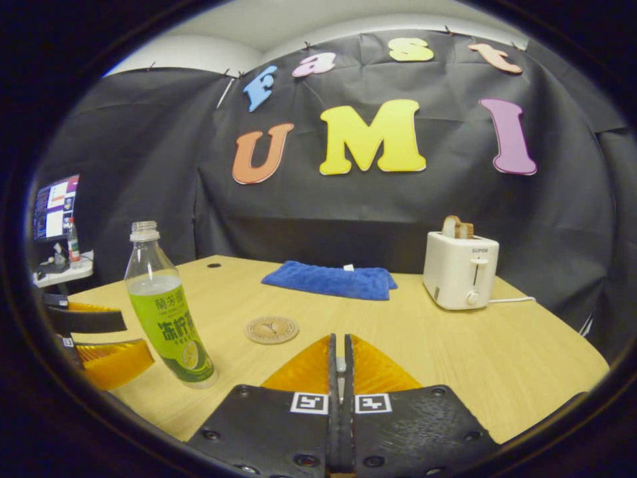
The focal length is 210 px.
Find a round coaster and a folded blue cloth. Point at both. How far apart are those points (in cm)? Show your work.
Round coaster: at (272, 328), depth ≈ 30.3 cm
Folded blue cloth: at (328, 279), depth ≈ 54.6 cm
Difference across the image ≈ 9.2 cm
Depth difference = 54.6 - 30.3 = 24.3 cm
Straight-line distance = √(difference across the image² + depth difference²) = √(9.2² + 24.3²) = 26.0 cm
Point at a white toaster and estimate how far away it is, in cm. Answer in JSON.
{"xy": [460, 269], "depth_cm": 35.3}
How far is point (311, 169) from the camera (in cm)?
68.6
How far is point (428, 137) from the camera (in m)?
0.523
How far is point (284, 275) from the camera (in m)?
0.564
